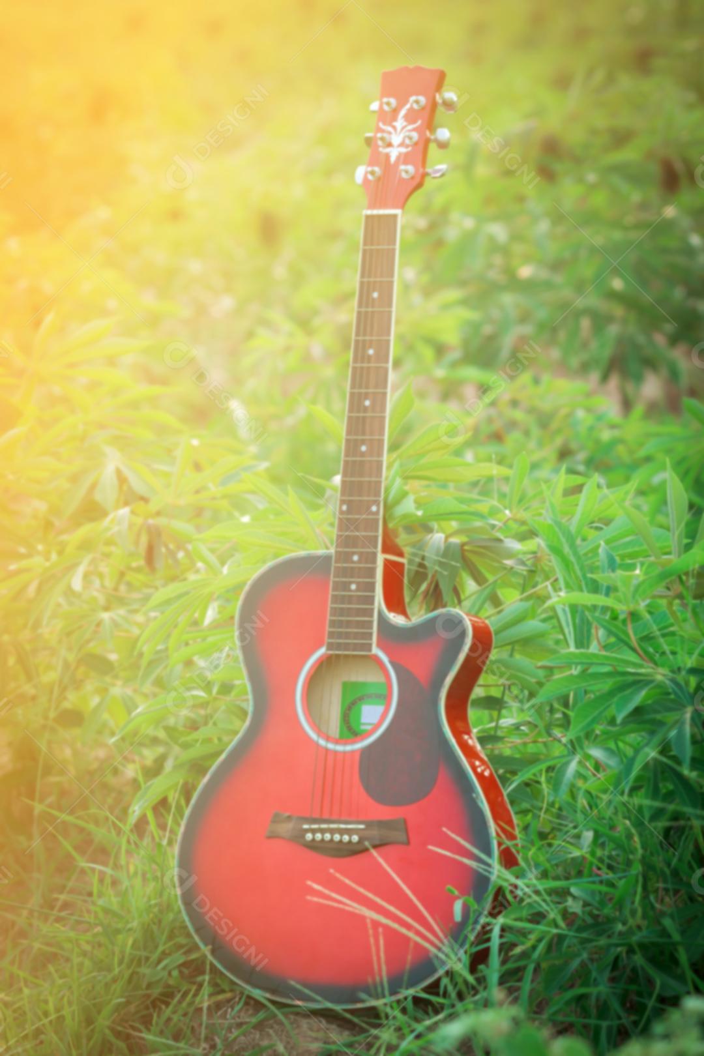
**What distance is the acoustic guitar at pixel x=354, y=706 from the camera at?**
In camera coordinates, the acoustic guitar at pixel x=354, y=706 has a depth of 155 cm.

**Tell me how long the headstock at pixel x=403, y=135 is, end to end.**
The real-world length of the headstock at pixel x=403, y=135 comes to approximately 18 cm.

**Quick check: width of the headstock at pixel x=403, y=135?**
The true width of the headstock at pixel x=403, y=135 is 9 cm.

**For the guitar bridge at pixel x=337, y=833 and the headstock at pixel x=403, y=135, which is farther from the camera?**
From the camera's viewpoint, the farther of the guitar bridge at pixel x=337, y=833 and the headstock at pixel x=403, y=135 is the headstock.

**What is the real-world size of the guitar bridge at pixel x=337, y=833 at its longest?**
At its longest, the guitar bridge at pixel x=337, y=833 measures roughly 14 cm.

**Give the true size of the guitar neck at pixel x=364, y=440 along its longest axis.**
In the real world, the longest dimension of the guitar neck at pixel x=364, y=440 is about 50 cm.

